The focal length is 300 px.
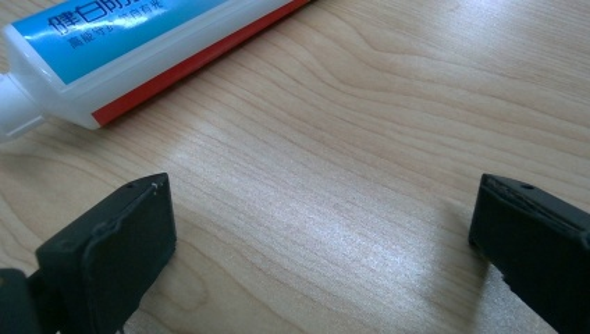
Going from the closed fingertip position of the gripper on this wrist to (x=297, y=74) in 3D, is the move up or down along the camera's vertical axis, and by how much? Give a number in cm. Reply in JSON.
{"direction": "up", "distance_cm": 4.6}

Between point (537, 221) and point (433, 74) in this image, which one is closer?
point (537, 221)

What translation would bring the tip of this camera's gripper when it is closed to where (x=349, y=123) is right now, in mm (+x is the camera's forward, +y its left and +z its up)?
(5, -13, 23)

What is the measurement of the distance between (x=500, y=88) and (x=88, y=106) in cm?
15.4

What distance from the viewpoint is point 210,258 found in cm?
9.5

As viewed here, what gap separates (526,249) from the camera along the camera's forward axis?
66 mm

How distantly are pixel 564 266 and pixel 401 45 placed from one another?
107 millimetres

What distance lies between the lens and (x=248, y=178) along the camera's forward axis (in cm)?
10.7

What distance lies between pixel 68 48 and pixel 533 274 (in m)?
0.14

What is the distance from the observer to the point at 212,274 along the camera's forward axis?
0.09 metres

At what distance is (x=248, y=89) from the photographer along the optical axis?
12.5 centimetres

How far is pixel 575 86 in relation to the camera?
124mm

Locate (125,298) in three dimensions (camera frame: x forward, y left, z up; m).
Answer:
(0.063, 0.035, -0.028)

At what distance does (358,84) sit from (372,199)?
0.05 metres

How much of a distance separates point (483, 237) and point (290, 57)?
9.9cm

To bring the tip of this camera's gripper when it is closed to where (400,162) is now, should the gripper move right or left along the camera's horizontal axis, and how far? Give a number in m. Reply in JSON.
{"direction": "right", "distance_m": 0.029}

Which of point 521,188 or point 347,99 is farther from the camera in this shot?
point 347,99

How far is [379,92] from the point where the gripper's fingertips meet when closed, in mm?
46

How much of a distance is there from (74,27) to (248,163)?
0.07m

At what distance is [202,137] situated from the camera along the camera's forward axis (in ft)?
0.38

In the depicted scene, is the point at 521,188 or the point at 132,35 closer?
the point at 521,188

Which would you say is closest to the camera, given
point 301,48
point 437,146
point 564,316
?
point 564,316

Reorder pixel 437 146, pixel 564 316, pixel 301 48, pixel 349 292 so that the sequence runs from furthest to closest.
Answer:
pixel 301 48 > pixel 437 146 > pixel 349 292 > pixel 564 316

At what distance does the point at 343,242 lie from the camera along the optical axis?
0.318 feet

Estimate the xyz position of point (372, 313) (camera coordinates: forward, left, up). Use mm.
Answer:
(88, -23, -43)

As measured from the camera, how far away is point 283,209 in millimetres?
102

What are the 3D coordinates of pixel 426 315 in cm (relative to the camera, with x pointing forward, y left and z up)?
(8.8, -3.8, -4.3)
